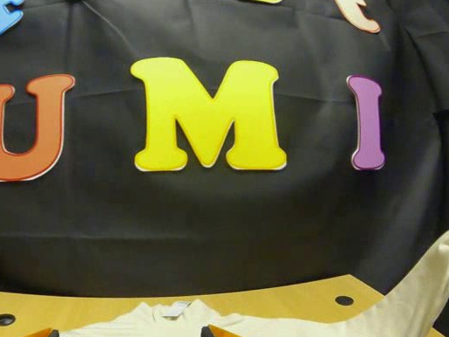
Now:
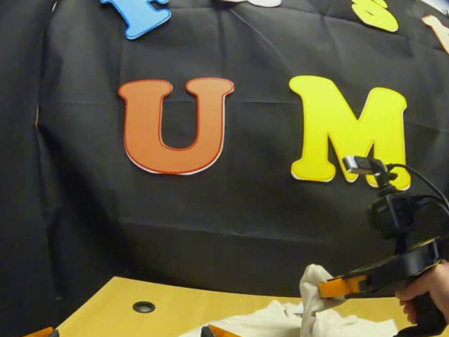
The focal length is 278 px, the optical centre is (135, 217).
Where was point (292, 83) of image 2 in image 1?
[134, 68]
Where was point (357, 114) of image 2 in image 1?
[212, 93]
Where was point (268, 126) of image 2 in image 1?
[112, 117]
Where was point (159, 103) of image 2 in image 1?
[1, 108]
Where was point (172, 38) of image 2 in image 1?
[20, 39]
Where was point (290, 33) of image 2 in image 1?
[142, 17]
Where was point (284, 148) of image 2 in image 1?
[128, 139]
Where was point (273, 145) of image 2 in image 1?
[117, 137]
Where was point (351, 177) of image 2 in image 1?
[208, 162]
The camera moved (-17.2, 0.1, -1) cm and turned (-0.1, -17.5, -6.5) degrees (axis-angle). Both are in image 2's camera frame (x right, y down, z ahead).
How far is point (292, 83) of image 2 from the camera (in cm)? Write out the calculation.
Match in image 1: (134, 68)
Lens distortion: too large to triangulate
Depth ≈ 53.1 cm
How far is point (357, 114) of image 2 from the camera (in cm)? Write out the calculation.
Match in image 1: (212, 93)
Lens distortion: too large to triangulate
Depth ≈ 47.8 cm
